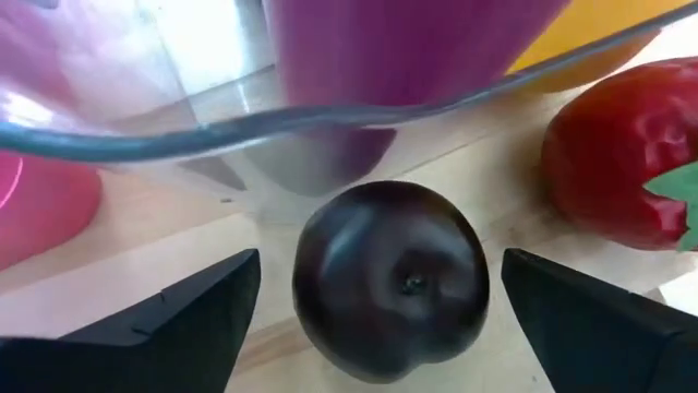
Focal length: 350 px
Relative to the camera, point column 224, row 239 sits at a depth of 5.2 in.
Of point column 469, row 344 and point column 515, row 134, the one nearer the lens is point column 469, row 344.
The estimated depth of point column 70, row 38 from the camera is 5.6 in.
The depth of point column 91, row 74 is 5.5 in.
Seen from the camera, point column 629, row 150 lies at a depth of 4.0 in.
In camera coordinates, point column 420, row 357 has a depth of 3.5 in.
